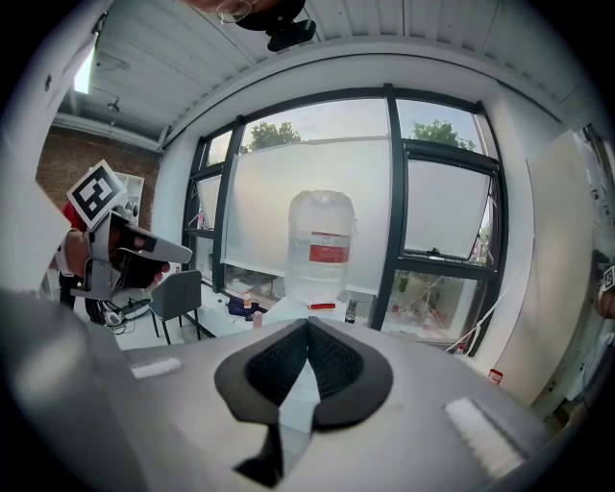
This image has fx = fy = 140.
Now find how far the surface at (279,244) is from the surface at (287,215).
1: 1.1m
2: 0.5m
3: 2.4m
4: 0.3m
4
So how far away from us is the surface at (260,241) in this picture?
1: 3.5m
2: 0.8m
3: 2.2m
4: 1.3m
4
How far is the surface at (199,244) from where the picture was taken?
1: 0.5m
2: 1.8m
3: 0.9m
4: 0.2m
2
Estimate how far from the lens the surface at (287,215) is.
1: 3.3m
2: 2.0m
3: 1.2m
3
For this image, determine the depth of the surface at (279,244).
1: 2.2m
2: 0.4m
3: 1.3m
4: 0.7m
3
